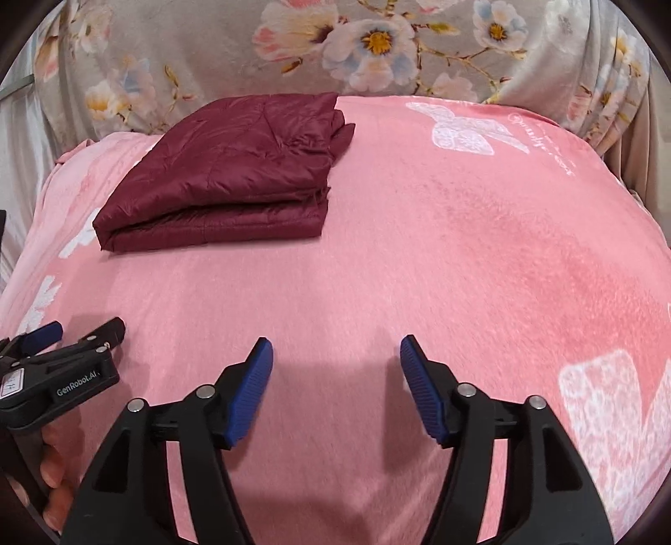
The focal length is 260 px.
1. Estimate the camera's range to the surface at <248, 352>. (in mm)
134
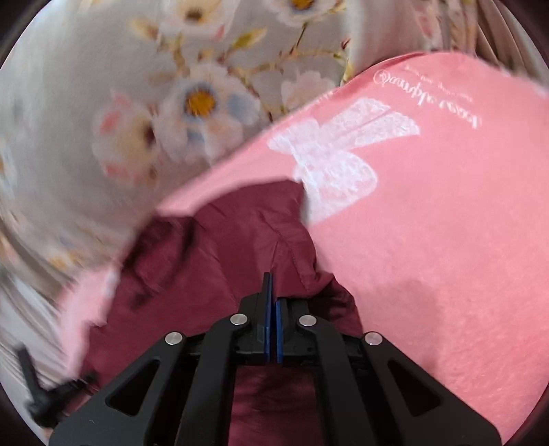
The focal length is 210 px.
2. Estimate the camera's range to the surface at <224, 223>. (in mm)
258
